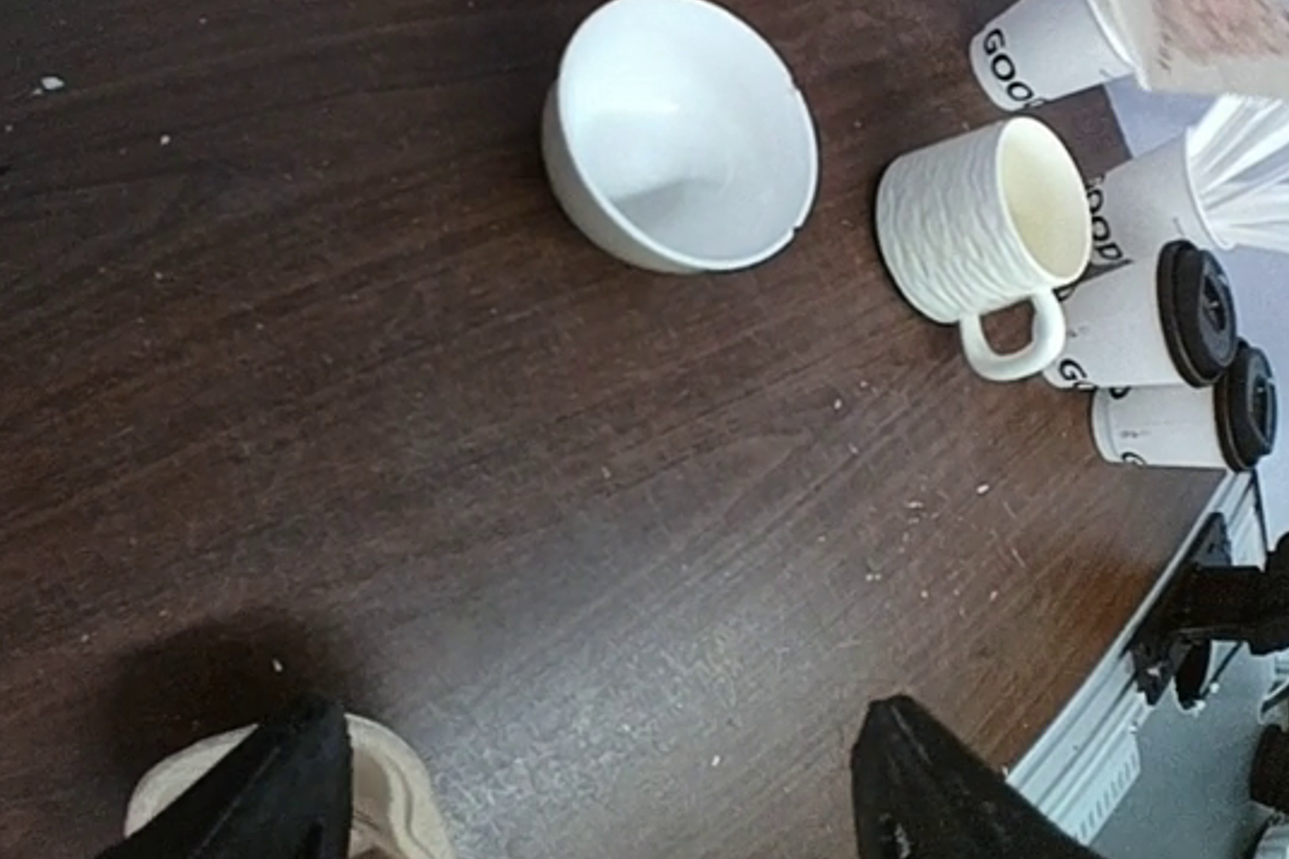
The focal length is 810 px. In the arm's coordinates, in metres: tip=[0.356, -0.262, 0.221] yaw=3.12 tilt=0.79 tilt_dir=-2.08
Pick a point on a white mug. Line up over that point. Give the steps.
White mug: pixel (984, 229)
Where the gripper would land: (360, 598)
Gap right in the picture ≈ 0.270 m
Gap up in the picture ≈ 0.164 m
Picture right, in the arm's axes = (cos(yaw), sin(yaw)) = (cos(3.12), sin(3.12)) = (-1.000, 0.022)
Picture up, in the arm's axes = (-sin(yaw), cos(yaw)) = (-0.022, -1.000)
Move = gap right · picture right + gap up · picture up = 0.270 · (-1.000, 0.022) + 0.164 · (-0.022, -1.000) = (-0.274, -0.158) m
Goal = tip + move = (0.356, -0.262) + (-0.274, -0.158) = (0.082, -0.420) m
Length of the move = √((-0.274)² + (-0.158)²) = 0.316 m
Lined up already (within 0.02 m)? 0.316 ≥ 0.02, so no
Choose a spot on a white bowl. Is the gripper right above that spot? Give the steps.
White bowl: pixel (679, 133)
Where the gripper would land: (360, 598)
Gap right in the picture ≈ 0.125 m
Gap up in the picture ≈ 0.200 m
Picture right, in the arm's axes = (cos(yaw), sin(yaw)) = (cos(3.12), sin(3.12)) = (-1.000, 0.022)
Picture up, in the arm's axes = (-sin(yaw), cos(yaw)) = (-0.022, -1.000)
Move = gap right · picture right + gap up · picture up = 0.125 · (-1.000, 0.022) + 0.200 · (-0.022, -1.000) = (-0.129, -0.197) m
Goal = tip + move = (0.356, -0.262) + (-0.129, -0.197) = (0.227, -0.459) m
Length of the move = √((-0.129)² + (-0.197)²) = 0.235 m
Lined up (within 0.02 m)? 0.235 ≥ 0.02, so no
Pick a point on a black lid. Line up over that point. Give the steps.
Black lid: pixel (1196, 306)
Where the gripper would land: (360, 598)
Gap right in the picture ≈ 0.409 m
Gap up in the picture ≈ 0.131 m
Picture right, in the arm's axes = (cos(yaw), sin(yaw)) = (cos(3.12), sin(3.12)) = (-1.000, 0.022)
Picture up, in the arm's axes = (-sin(yaw), cos(yaw)) = (-0.022, -1.000)
Move = gap right · picture right + gap up · picture up = 0.409 · (-1.000, 0.022) + 0.131 · (-0.022, -1.000) = (-0.412, -0.122) m
Goal = tip + move = (0.356, -0.262) + (-0.412, -0.122) = (-0.056, -0.384) m
Length of the move = √((-0.412)² + (-0.122)²) = 0.430 m
Lined up already (within 0.02 m)? 0.430 ≥ 0.02, so no
